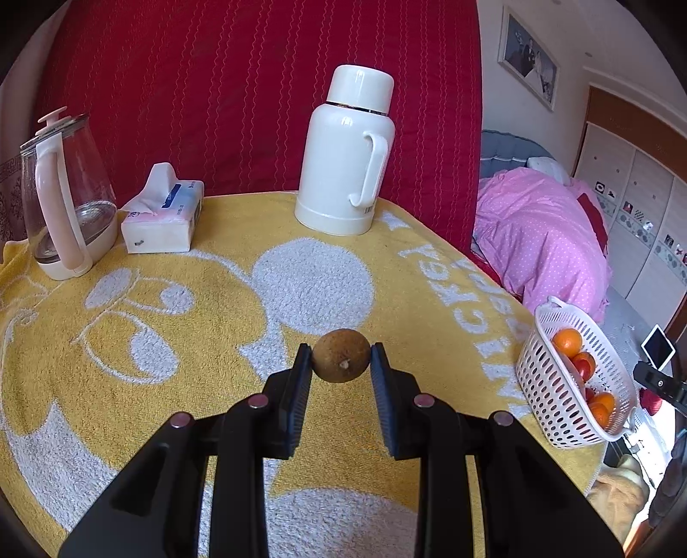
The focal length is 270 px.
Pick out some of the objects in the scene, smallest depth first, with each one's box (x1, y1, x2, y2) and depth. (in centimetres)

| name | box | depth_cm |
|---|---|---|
| tissue pack | [121, 164, 204, 253] | 24.9 |
| white thermos jug | [295, 65, 395, 236] | 29.7 |
| pink blanket | [474, 168, 611, 323] | 91.5 |

